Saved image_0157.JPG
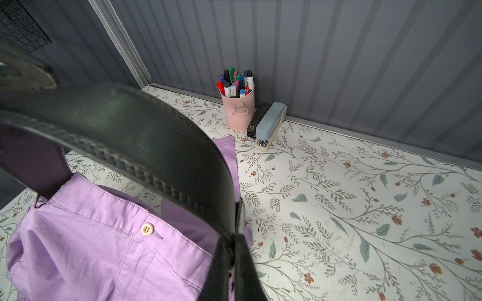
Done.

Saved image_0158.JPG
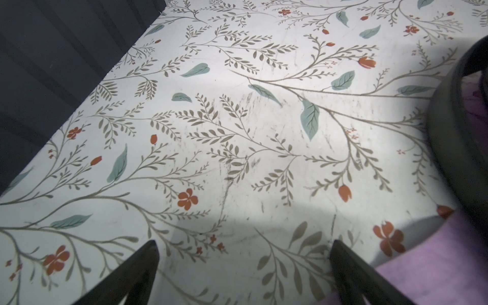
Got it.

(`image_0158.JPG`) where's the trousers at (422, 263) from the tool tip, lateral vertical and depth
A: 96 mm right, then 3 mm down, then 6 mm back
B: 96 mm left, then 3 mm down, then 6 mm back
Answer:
A
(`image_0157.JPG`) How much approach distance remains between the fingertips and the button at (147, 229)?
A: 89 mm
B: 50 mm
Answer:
A
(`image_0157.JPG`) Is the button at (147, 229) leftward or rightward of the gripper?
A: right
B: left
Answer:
B
